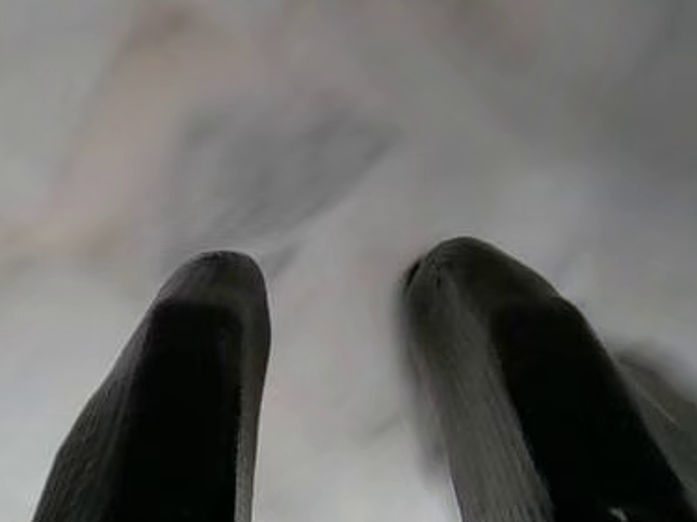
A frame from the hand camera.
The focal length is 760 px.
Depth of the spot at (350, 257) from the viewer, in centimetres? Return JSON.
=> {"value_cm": 66.4}
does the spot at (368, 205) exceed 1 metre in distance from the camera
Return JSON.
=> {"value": false}
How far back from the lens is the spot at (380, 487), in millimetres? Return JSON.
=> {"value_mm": 663}
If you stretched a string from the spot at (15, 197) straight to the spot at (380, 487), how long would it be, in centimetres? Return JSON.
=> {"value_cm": 44.3}
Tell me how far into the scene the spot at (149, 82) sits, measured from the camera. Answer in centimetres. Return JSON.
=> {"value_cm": 72.2}
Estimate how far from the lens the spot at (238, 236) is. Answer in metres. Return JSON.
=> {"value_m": 0.687}
